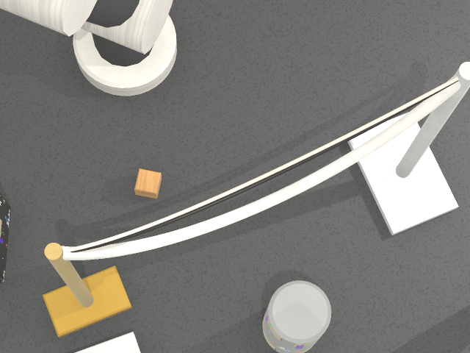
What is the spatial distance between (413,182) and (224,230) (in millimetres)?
232

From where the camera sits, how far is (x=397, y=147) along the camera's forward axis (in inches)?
49.33

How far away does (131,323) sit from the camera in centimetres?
120.2

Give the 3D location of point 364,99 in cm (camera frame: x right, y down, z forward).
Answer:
(15.9, -9.4, 128.4)

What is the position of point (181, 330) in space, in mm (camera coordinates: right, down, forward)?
(-62, 176, 1201)

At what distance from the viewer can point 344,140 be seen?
3.232ft

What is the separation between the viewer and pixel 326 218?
4.075 feet

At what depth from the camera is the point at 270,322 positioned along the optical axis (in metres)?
1.088

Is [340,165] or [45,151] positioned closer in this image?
[340,165]

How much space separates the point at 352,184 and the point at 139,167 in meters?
0.255

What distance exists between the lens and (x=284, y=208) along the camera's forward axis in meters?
1.244

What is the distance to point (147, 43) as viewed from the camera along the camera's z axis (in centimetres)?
114.7

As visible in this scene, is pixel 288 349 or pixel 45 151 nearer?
pixel 288 349

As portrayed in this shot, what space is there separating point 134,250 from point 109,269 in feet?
0.585

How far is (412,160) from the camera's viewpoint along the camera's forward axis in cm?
117.5

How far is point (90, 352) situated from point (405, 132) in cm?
45.2

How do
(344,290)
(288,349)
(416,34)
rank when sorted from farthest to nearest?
(416,34) → (344,290) → (288,349)
